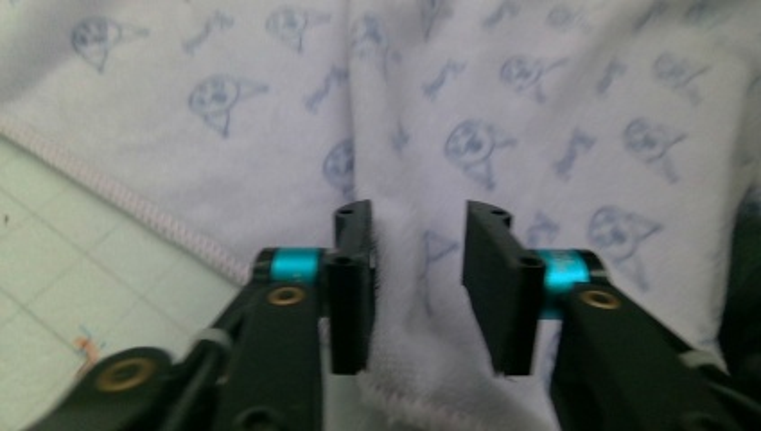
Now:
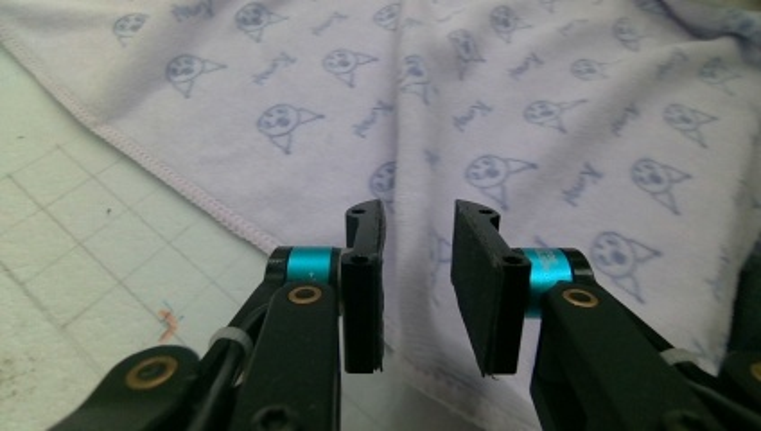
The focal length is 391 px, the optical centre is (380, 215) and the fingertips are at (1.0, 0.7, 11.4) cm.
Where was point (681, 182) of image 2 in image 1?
[676, 144]
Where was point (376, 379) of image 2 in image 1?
[342, 401]
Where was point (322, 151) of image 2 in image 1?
[266, 131]
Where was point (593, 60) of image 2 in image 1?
[570, 8]
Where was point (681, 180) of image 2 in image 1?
[675, 142]
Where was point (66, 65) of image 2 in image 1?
out of view
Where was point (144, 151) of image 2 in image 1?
[47, 141]
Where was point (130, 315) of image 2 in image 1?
[37, 347]
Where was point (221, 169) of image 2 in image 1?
[145, 159]
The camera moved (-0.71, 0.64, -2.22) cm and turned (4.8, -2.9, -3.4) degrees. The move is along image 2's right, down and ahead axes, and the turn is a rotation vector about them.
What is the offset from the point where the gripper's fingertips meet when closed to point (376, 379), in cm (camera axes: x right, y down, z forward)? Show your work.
In image 1: (342, 401)
Lens distortion: small
With the camera's turn undone = (342, 401) rotated by (-4.8, 2.9, 3.4) degrees = (348, 440)
Disparity in y = 440 - 379 = 61 px
Pixels from centre = 440 - 215 = 225 px
Depth = (focal length * move down - pixels from centre * move ahead) / disparity = (391 * 0.64 - 225 * (-2.22)) / 61 = (250.24 - (-499.5)) / 61 = 749.74 / 61 = 12.3 cm
Right of the camera = (x - centre x) * depth / focal length = (376 - 380) * 12.3 / 391 = -0.1 cm
Down from the camera = (y - centre y) * depth / focal length = (379 - 215) * 12.3 / 391 = 5.2 cm
From the fingertips = (right, down, depth) - fingertips = (-0.1, 5.2, 12.3) - (1.0, 0.7, 11.4) = (-1.1, 4.5, 0.9) cm
Between the fingers? no
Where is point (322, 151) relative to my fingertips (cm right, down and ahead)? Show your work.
In image 1: (266, 131)
Lens distortion: small
With the camera's turn undone = (266, 131) rotated by (-4.8, 2.9, 3.4) degrees = (293, 160)
Disparity in x = 293 - 322 = -29 px
Pixels from centre = 293 - 380 = -87 px
Depth = (focal length * move right - pixels from centre * move ahead) / disparity = (391 * (-0.71) - (-87) * (-2.22)) / (-29) = (-277.61 - 193.14) / (-29) = -470.75 / (-29) = 16.2 cm
Right of the camera = (x - centre x) * depth / focal length = (322 - 380) * 16.2 / 391 = -2.4 cm
Down from the camera = (y - centre y) * depth / focal length = (151 - 215) * 16.2 / 391 = -2.7 cm
From the fingertips = (right, down, depth) - fingertips = (-2.4, -2.7, 16.2) - (1.0, 0.7, 11.4) = (-3.4, -3.4, 4.8) cm
Between the fingers? no
